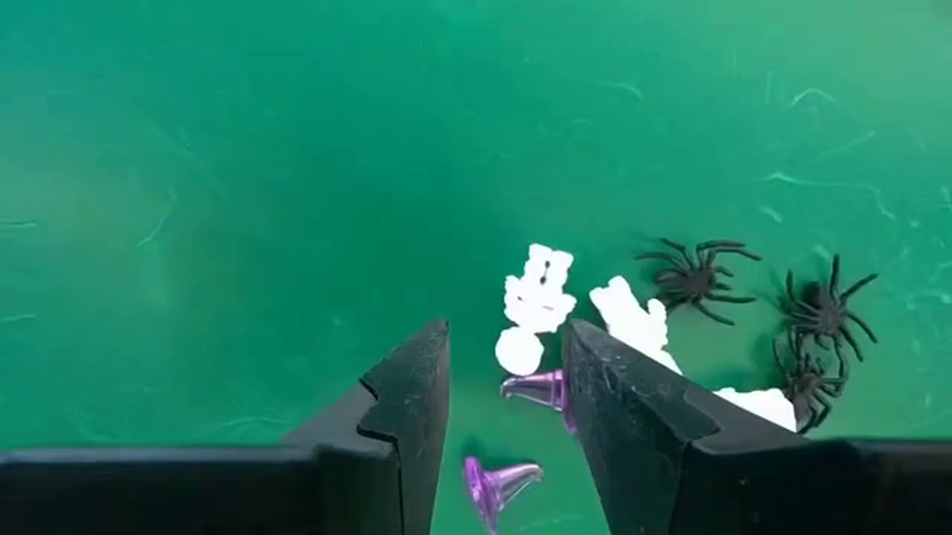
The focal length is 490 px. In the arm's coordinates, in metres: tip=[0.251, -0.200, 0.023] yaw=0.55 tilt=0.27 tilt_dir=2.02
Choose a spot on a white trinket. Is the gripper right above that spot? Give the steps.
White trinket: at (531, 303)
Going straight down, the gripper lands at: (507, 323)
Gap right in the image ≈ 0.007 m
Gap up in the image ≈ 0.005 m
Image right, in the arm's axes = (cos(yaw), sin(yaw)) = (cos(0.55), sin(0.55)) = (0.853, 0.523)
Image up, in the arm's axes = (-sin(yaw), cos(yaw)) = (-0.523, 0.853)
Move = gap right × image right + gap up × image up = 0.007 × (0.853, 0.523) + 0.005 × (-0.523, 0.853) = (0.003, 0.008) m
Target = tip + move = (0.251, -0.200) + (0.003, 0.008) = (0.254, -0.192) m
Length of the move = √(0.003² + 0.008²) = 0.009 m
Lined up (within 0.02 m)? 0.009 < 0.02, so yes
